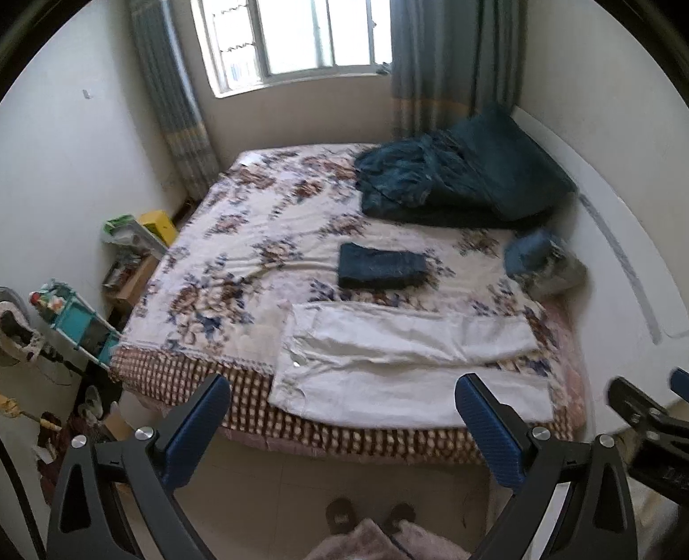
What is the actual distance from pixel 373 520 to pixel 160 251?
2.092 m

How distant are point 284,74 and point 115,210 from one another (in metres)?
1.663

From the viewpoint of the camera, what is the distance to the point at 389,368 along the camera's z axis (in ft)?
2.392

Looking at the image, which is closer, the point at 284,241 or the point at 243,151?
the point at 284,241

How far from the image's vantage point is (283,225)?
1185 mm

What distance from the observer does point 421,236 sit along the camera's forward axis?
3.581ft

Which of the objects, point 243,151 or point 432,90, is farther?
point 243,151

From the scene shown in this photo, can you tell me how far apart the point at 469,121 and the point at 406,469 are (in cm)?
170.8

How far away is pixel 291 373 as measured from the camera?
72.8cm

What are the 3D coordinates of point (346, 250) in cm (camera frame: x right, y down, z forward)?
(0.7, -11.1, 102.5)

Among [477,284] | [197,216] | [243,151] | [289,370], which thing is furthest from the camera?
[243,151]

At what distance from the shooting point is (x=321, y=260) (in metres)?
1.028

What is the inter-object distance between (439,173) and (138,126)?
7.453ft

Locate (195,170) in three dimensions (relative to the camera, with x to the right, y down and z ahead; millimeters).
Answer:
(-1341, -1018, 2069)

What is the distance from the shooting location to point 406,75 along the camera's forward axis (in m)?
1.351

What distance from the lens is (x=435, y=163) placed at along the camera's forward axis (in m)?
1.120

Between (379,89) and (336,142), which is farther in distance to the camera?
(336,142)

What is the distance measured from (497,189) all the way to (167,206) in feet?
8.294

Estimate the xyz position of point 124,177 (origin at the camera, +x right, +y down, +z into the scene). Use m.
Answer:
(-1.687, -0.826, 1.473)

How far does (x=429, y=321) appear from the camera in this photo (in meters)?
0.816

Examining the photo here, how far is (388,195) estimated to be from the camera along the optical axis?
3.870 ft

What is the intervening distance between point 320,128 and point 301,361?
1.802 metres

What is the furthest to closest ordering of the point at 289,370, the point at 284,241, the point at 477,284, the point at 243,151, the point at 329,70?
the point at 243,151 → the point at 329,70 → the point at 284,241 → the point at 477,284 → the point at 289,370
